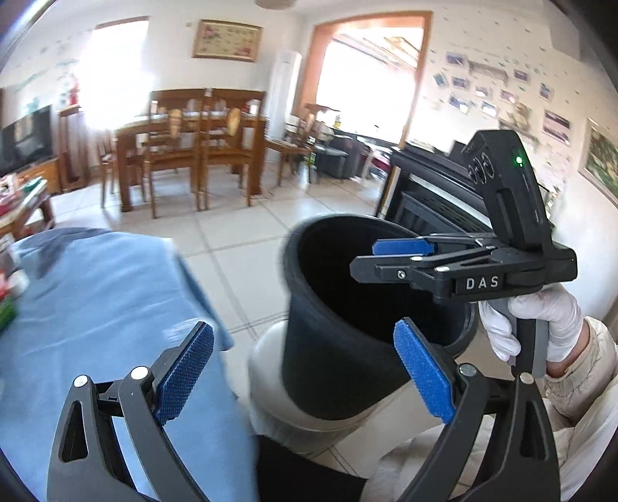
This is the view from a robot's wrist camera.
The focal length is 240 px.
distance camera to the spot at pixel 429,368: 7 centimetres
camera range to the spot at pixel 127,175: 151 centimetres
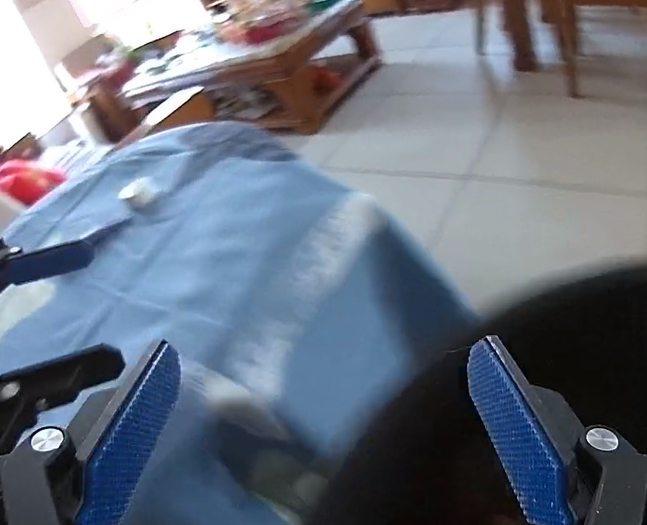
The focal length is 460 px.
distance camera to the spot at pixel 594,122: 143 centimetres
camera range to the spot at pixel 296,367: 29 centimetres
